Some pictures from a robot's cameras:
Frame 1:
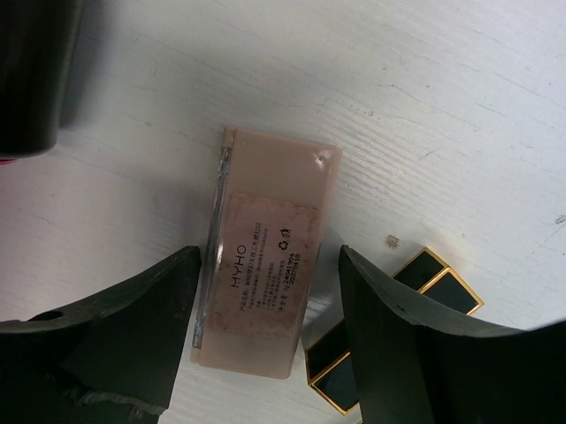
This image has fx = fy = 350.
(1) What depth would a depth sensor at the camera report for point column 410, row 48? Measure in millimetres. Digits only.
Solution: 130
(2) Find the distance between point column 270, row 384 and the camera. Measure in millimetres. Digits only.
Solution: 166
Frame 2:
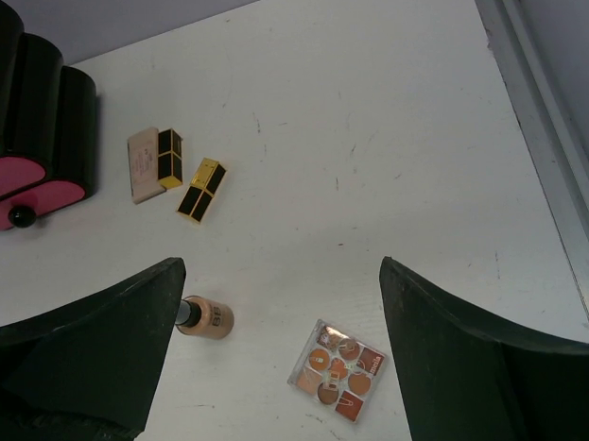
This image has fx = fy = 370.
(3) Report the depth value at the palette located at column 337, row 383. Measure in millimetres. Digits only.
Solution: 325
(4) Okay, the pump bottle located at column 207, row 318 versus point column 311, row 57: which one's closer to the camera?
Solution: pump bottle located at column 207, row 318
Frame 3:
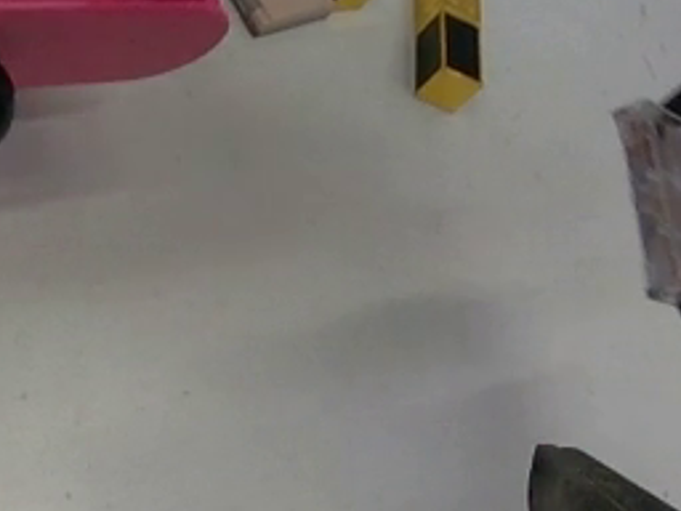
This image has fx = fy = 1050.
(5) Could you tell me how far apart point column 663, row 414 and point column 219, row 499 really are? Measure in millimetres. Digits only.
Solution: 234
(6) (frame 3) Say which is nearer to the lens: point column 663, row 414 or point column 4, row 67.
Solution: point column 4, row 67
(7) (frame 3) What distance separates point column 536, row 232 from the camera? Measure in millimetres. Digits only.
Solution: 493
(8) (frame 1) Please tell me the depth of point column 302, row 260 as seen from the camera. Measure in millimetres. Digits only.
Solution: 139
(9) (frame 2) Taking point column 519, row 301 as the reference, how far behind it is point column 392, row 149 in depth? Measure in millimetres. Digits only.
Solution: 88
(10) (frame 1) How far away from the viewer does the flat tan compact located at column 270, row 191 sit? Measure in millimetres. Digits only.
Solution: 133
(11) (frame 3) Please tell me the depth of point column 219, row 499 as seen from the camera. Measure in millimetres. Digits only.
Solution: 345
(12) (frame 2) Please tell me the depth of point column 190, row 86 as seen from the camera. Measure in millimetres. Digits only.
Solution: 527
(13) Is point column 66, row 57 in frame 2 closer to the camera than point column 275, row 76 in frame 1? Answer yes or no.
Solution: no
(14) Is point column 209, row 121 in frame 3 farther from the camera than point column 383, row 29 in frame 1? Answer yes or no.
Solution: yes
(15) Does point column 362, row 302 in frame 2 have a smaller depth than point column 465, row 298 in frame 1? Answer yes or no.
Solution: no
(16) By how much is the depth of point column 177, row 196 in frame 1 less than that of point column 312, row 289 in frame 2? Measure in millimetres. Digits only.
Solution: 223
